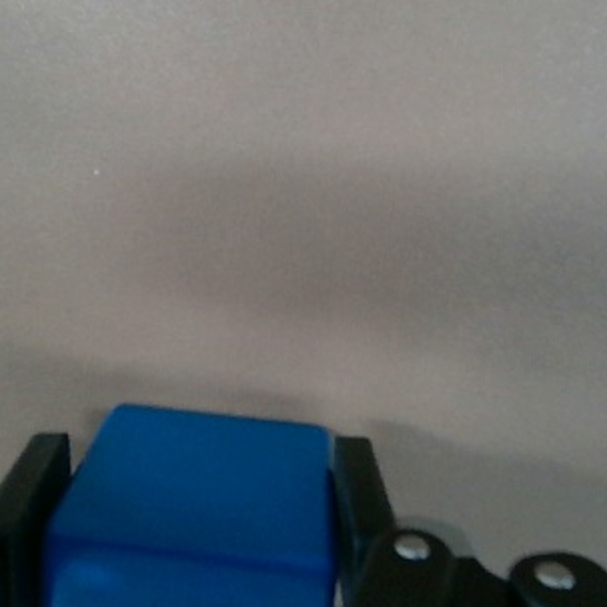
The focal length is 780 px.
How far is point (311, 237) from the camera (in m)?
0.162
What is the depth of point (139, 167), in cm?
16.2
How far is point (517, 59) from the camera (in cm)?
15.4
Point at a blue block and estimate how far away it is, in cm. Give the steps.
Location: (187, 545)
Edge pixels: (47, 538), (333, 551)
Size in the image = sqrt((333 - 47)^2 + (551 - 538)^2) = 286 px
True size ≈ 4.7 cm
Depth = focal length * true size / size in the image = 780 * 4.7 / 286 = 12.8 cm
